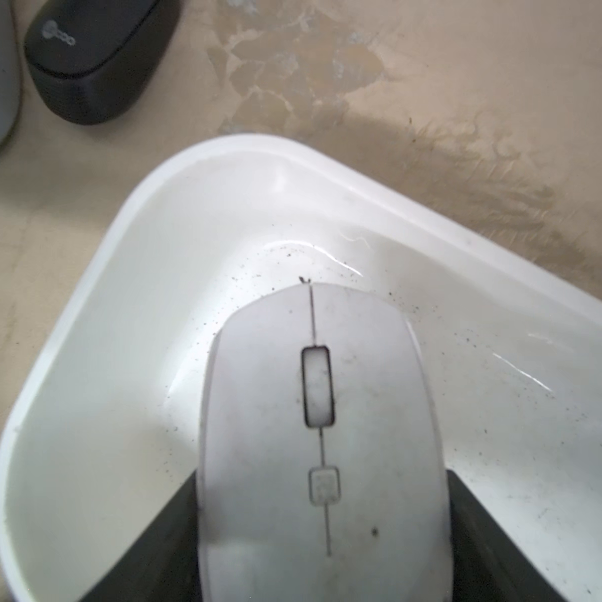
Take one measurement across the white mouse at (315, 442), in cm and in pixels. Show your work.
True size ≈ 5.5 cm
Opposite edges: (200, 442), (439, 442)
Size in the image = 439 - 200 = 239 px
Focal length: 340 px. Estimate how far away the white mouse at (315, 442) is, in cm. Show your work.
Distance from the camera = focal length × true size / size in the image = 340 × 5.5 / 239 = 7.8 cm
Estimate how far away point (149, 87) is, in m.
0.197
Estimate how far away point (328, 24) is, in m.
0.183
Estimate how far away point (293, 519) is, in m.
0.071
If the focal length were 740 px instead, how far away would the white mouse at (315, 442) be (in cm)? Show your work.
Distance from the camera = focal length × true size / size in the image = 740 × 5.5 / 239 = 17.0 cm
